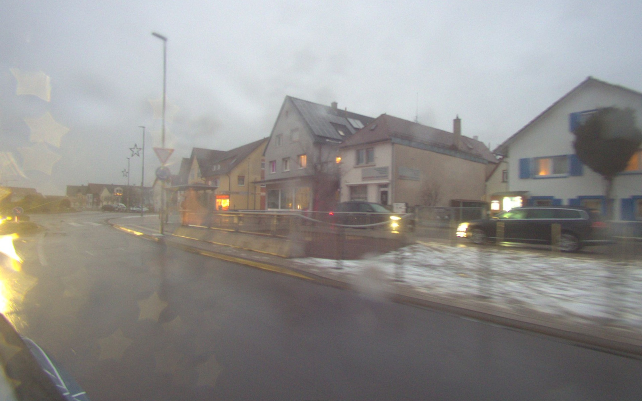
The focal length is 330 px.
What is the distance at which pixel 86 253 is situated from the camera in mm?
10246

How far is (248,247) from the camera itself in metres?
9.40

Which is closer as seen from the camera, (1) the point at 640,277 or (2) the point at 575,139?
(1) the point at 640,277

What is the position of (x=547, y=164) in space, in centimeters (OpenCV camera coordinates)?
(1305, -189, 1884)

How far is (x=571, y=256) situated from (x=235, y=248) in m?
9.17

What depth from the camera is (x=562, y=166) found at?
18.3 m

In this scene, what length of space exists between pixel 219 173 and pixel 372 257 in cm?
4440

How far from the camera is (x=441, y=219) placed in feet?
80.8

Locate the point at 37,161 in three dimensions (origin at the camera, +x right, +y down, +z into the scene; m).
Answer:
(-14.95, -1.99, 17.92)

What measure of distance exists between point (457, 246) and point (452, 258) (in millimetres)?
1661

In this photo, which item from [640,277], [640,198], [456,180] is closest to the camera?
[640,277]

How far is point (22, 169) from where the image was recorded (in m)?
17.6

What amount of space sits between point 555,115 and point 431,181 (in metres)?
10.7

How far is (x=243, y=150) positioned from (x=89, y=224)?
36.8 m

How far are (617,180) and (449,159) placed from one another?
14.0 m

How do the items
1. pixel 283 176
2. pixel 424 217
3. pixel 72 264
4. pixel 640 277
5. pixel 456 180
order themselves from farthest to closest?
pixel 283 176 → pixel 456 180 → pixel 424 217 → pixel 72 264 → pixel 640 277

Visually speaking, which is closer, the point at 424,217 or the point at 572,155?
the point at 572,155

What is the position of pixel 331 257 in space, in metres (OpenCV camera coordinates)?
(0.68, 2.48, 14.72)

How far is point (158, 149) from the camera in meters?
14.2

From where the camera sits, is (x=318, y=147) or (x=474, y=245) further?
(x=318, y=147)

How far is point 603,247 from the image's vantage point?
9936mm

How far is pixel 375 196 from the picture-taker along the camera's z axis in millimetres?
26198

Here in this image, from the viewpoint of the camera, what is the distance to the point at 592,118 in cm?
1509
